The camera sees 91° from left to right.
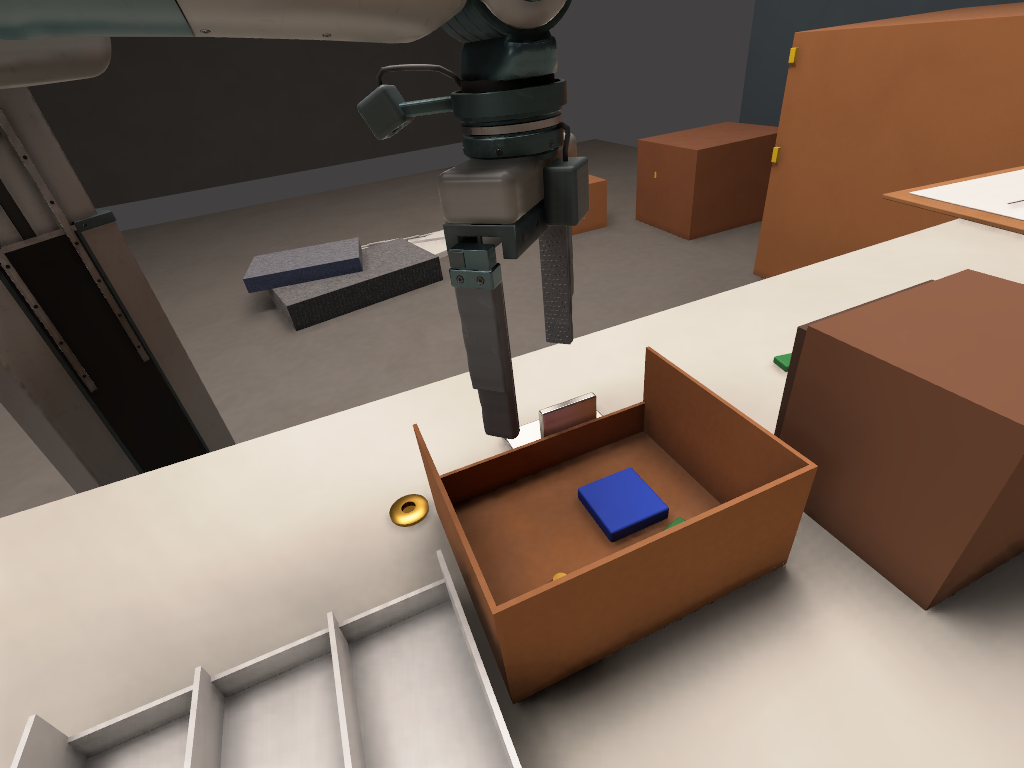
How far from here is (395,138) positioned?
6.680m

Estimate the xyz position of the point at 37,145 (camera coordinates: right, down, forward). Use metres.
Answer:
(-0.665, -0.334, 0.702)

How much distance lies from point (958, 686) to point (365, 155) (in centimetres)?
745.0

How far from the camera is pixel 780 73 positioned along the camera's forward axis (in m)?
3.172

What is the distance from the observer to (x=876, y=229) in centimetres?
189.9

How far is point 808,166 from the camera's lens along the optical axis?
207.4 centimetres

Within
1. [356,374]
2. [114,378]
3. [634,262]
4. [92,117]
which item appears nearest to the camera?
[114,378]

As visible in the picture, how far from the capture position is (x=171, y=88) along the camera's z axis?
18.273 feet

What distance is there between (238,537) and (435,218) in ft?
12.663

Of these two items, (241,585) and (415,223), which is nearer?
(241,585)

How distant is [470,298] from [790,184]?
94.08 inches

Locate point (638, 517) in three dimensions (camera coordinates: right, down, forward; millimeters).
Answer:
(91, 96, 362)

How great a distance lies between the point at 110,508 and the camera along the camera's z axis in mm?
451

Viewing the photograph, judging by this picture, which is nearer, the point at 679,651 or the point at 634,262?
the point at 679,651

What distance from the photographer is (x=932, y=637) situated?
28.8 centimetres

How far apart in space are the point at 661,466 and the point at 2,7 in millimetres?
439

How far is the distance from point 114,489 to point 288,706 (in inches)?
12.44

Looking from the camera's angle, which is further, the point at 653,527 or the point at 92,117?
the point at 92,117

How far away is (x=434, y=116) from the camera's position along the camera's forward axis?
6.734 meters

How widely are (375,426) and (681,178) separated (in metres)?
2.900

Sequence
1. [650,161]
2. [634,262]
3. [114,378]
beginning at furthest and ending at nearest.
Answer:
1. [650,161]
2. [634,262]
3. [114,378]

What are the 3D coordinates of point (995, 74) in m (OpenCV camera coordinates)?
(1.406, -0.900, 1.458)

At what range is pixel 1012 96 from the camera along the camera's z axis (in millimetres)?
1439
